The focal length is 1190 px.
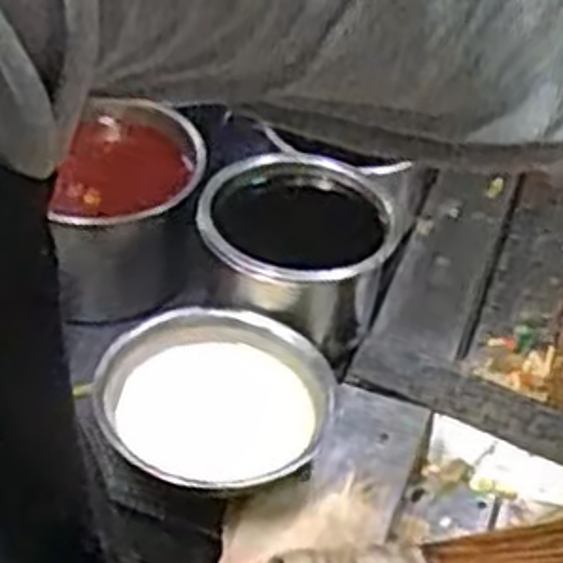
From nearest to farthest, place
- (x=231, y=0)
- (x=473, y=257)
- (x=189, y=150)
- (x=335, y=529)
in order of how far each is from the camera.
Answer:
(x=231, y=0), (x=335, y=529), (x=189, y=150), (x=473, y=257)

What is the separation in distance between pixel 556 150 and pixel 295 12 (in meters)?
0.075

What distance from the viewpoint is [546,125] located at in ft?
0.814

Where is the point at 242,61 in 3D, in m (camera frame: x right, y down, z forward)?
(-0.007, -0.043, 0.236)

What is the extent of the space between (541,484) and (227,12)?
0.756 metres

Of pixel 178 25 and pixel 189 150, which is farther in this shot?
pixel 189 150

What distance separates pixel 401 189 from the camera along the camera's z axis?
3.287ft

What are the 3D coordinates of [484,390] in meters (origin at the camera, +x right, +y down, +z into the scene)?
(0.162, 0.087, 0.938)

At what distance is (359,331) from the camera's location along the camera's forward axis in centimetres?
98.2

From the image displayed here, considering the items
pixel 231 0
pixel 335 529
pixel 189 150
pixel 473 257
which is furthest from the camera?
pixel 473 257

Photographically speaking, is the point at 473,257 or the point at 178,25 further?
the point at 473,257

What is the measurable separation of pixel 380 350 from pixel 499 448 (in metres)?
0.127

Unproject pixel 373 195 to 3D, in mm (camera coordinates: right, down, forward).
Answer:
(74, -69, 964)

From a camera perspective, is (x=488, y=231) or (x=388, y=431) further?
(x=488, y=231)

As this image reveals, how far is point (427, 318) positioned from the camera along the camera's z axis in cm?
103.9

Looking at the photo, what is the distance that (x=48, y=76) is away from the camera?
0.214 meters

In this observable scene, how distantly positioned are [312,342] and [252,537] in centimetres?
15.7

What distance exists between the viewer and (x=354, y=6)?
0.719ft

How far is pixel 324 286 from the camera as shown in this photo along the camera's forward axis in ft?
2.958

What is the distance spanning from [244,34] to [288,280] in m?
0.680

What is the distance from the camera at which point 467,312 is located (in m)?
1.040

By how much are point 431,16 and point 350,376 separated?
0.747m

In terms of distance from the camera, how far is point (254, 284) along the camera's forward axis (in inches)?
35.89
